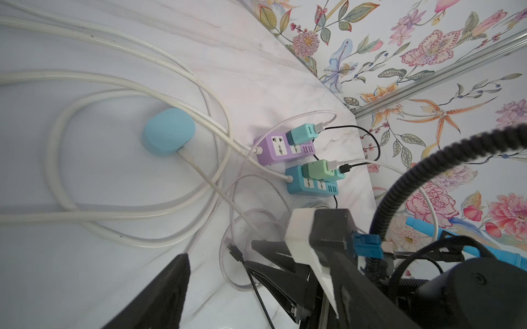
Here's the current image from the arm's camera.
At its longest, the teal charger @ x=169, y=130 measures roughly 6.0 centimetres.
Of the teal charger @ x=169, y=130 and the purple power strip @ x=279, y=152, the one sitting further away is the purple power strip.
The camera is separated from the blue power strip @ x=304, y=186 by 35.0 centimetres.
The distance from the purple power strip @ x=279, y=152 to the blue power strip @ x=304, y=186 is 8.3 centimetres.
